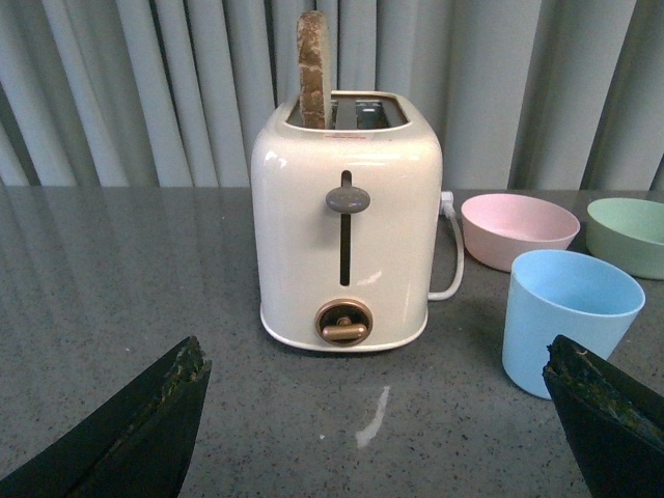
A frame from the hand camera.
Q: If an object at the centre and the blue cup were listed from right to left, would the blue cup be listed before or after the centre object?
A: Before
Q: In the camera image, if the gripper moves a little to the right, is it moving toward or away from the blue cup?
A: Toward
Q: Suppose a camera move to centre the green bowl @ 620,233 is too small. Which side of centre will the green bowl @ 620,233 still be on, right or left?
A: Right
Q: Suppose the green bowl @ 620,233 moved straight down the image without any sideways drift. Would it end up in the right half of the frame?
A: Yes
